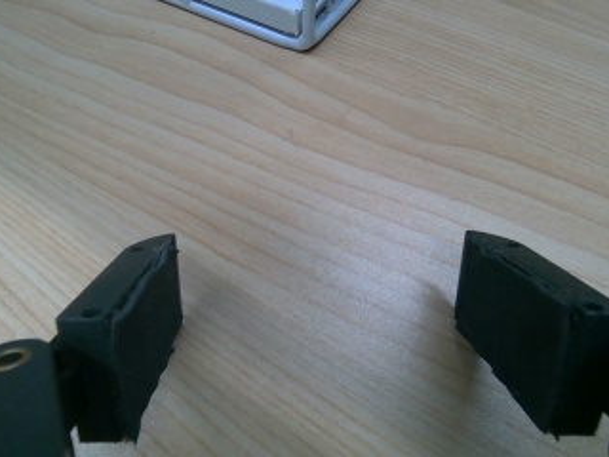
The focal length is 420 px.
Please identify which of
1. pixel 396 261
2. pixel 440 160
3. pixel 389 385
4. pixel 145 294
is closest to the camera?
pixel 145 294

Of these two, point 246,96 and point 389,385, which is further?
point 246,96

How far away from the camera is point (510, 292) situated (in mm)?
85

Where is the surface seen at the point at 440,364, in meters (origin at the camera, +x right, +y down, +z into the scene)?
(0.043, 0.043, 0.132)

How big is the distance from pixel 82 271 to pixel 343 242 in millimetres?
96

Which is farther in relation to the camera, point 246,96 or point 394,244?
point 246,96

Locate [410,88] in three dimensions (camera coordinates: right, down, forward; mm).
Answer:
(49, -65, 193)

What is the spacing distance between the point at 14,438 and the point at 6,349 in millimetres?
20

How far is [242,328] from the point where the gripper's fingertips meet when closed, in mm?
43

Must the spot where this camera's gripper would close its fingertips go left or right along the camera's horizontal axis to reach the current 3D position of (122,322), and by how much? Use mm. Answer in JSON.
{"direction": "left", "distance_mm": 34}

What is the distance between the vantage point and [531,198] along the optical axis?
164 millimetres

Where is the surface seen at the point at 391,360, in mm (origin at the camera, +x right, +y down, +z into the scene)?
(27, 42, 133)

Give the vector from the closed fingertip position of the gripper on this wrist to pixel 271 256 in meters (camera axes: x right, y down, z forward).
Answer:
(-0.016, 0.004, 0.038)

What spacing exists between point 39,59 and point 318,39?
5.61 inches

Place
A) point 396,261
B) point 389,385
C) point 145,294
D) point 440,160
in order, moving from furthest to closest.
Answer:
1. point 440,160
2. point 396,261
3. point 389,385
4. point 145,294

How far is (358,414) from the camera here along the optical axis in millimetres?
125

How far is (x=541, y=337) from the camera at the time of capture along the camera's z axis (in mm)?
76

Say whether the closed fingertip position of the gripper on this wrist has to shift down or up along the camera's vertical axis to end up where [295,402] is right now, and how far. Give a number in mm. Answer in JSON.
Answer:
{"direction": "down", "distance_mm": 47}

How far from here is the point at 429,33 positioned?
21.4cm

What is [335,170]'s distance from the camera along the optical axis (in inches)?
6.68

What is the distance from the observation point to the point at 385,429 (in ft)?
0.40

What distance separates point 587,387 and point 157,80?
0.20 meters

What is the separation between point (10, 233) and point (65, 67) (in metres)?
0.10

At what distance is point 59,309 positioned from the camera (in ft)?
0.46

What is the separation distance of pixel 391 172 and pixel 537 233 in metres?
0.06

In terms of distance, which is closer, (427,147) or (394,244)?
(394,244)

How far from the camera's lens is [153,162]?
0.17 metres
